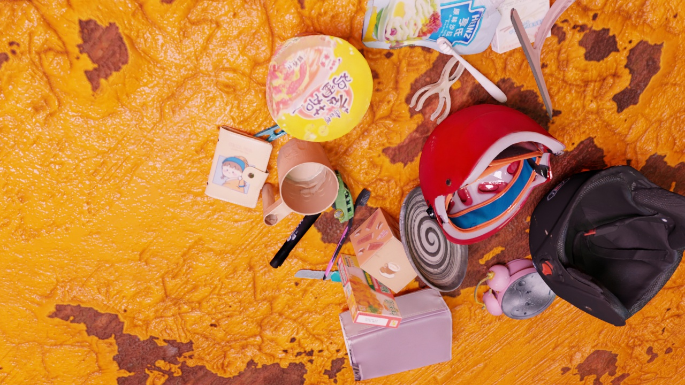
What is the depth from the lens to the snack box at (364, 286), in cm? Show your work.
Opposite edges: (341, 254), (397, 327)
True span across the view ~ 15.4 cm
Apparent span = sqrt((397 - 341)**2 + (327 - 254)**2) = 92 px
Focal length ~ 490 px
Distance from the camera = focal length * true span / apparent span = 490 * 15.4 / 92 = 82.0 cm
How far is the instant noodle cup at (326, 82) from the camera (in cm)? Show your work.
Opposite edges: (265, 86), (373, 86)
True span across the view ~ 14.5 cm
Apparent span = 373 - 265 = 108 px
Distance from the camera = focal length * true span / apparent span = 490 * 14.5 / 108 = 65.8 cm
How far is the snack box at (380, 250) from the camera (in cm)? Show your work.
Opposite edges: (367, 218), (398, 292)
True span across the view ~ 13.6 cm
Apparent span = sqrt((398 - 367)**2 + (292 - 218)**2) = 80 px
Distance from the camera = focal length * true span / apparent span = 490 * 13.6 / 80 = 83.3 cm
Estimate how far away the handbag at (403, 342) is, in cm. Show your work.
Opposite edges: (345, 347), (452, 321)
True span across the view ~ 20.7 cm
Apparent span = sqrt((452 - 345)**2 + (347 - 321)**2) = 110 px
Distance from the camera = focal length * true span / apparent span = 490 * 20.7 / 110 = 92.2 cm
